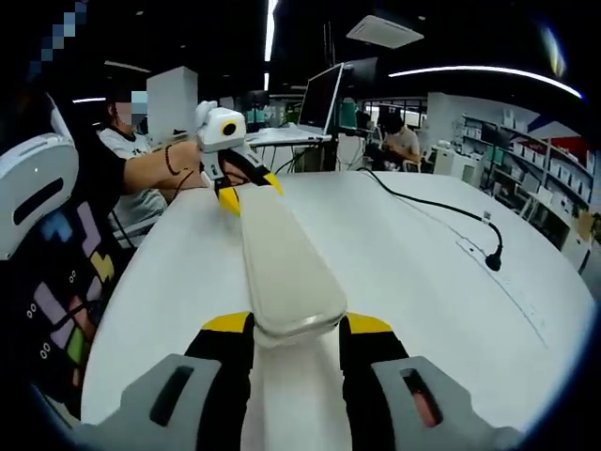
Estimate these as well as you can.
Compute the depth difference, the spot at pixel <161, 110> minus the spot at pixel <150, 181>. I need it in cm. 230.8 cm
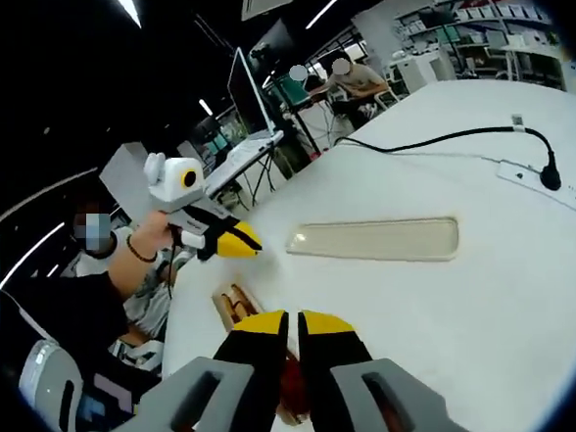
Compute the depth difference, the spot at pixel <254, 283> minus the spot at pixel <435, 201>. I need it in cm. 8.6 cm
